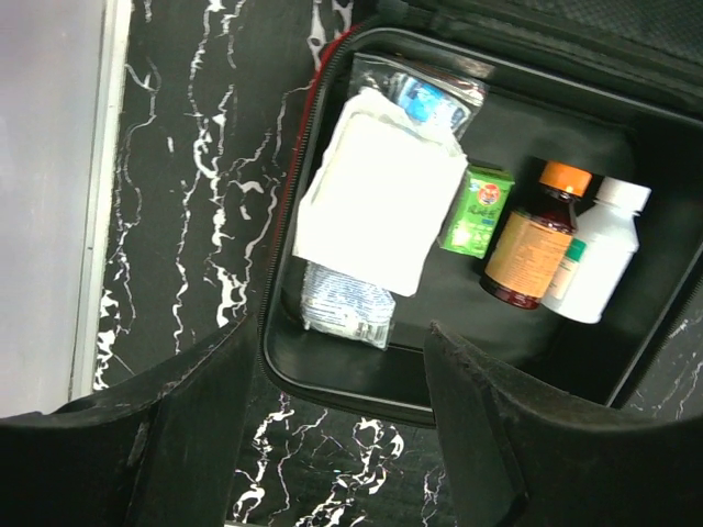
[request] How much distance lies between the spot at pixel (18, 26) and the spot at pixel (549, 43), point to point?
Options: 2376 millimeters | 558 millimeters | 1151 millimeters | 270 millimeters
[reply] 270 millimeters
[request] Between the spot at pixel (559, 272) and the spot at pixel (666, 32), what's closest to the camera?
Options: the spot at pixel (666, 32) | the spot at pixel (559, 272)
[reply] the spot at pixel (666, 32)
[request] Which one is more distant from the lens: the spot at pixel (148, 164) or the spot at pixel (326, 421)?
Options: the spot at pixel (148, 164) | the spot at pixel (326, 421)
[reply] the spot at pixel (326, 421)
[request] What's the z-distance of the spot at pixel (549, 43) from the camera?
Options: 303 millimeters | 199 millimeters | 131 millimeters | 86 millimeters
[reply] 199 millimeters
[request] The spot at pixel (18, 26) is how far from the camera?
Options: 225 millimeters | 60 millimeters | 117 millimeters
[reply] 225 millimeters
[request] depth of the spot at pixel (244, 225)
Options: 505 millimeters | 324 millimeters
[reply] 324 millimeters
